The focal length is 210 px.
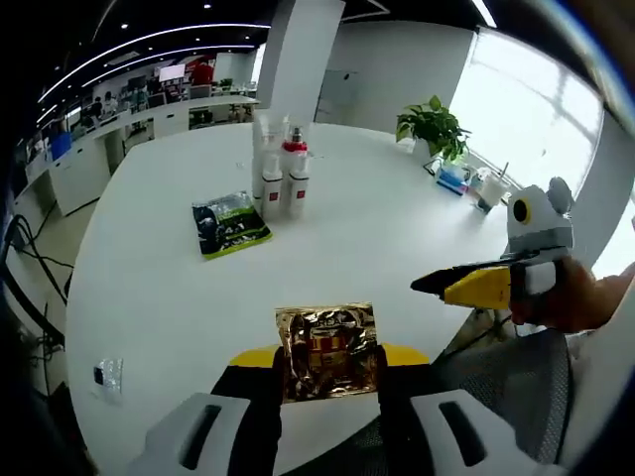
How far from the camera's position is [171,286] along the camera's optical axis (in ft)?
0.707

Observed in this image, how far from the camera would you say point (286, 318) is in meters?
0.116

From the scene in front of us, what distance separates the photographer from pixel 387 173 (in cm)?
65.7

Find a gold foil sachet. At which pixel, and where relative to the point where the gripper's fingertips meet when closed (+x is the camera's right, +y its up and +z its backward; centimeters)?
[327, 348], offset (0.3, -0.4, 1.6)

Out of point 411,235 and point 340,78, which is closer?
point 411,235

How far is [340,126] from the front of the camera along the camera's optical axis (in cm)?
114.5

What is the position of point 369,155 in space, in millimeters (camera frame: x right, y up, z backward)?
(170, 384, -770)

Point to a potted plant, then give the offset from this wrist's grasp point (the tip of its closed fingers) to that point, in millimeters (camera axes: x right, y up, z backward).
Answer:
(432, 124), offset (499, 648, -645)

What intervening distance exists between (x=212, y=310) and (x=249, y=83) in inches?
225.46

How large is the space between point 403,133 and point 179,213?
1.095m

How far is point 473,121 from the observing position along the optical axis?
60.07 inches

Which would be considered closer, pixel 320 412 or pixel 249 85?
pixel 320 412

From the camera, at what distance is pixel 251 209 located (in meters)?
0.352

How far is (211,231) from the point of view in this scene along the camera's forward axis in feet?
0.973

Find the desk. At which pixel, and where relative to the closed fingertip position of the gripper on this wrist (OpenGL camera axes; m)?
[376,239], offset (0.092, 0.071, -0.247)

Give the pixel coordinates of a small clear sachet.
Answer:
(107, 374)

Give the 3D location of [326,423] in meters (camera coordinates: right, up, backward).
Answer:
(0.000, -0.169, -0.153)

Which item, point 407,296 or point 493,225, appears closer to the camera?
point 407,296

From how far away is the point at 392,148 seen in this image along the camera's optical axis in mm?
992

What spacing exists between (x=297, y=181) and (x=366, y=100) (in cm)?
291.8

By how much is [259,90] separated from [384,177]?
8.962 feet
